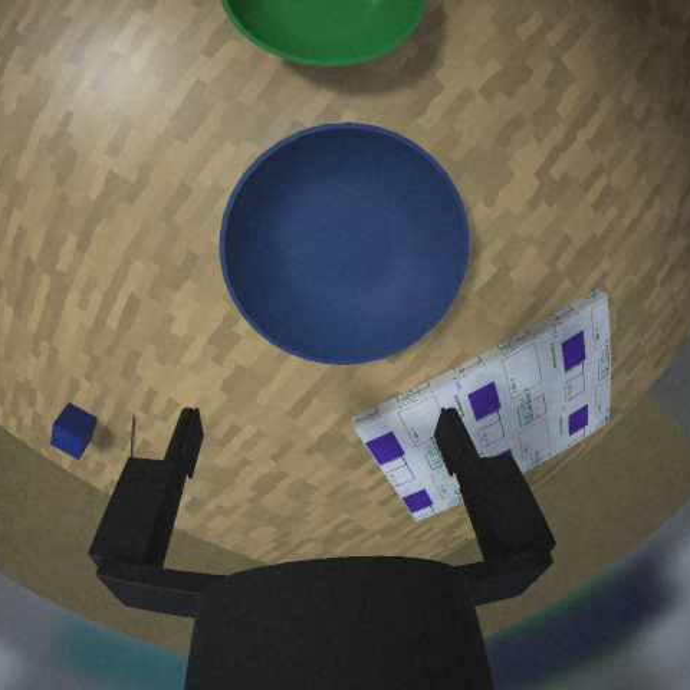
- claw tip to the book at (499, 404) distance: 205 millimeters.
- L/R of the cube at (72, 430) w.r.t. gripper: Left.
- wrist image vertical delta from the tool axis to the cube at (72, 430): Down by 103 millimeters.
